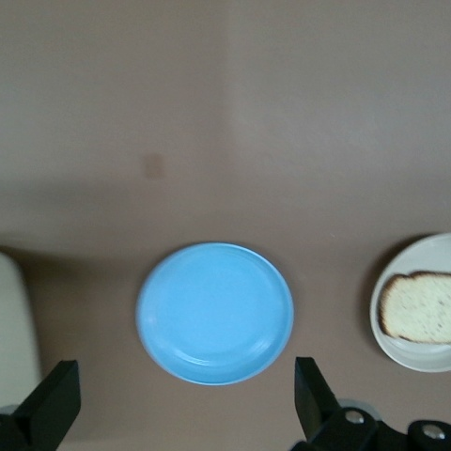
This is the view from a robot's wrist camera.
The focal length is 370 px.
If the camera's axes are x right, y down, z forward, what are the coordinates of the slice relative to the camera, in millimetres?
(290, 106, 490)

